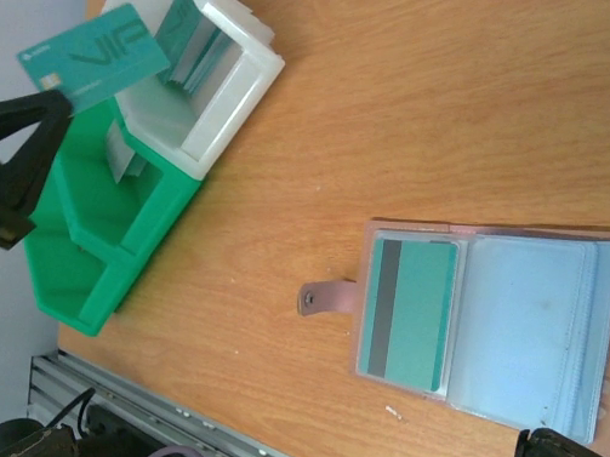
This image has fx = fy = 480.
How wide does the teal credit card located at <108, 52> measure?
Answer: Probably around 5.4 centimeters.
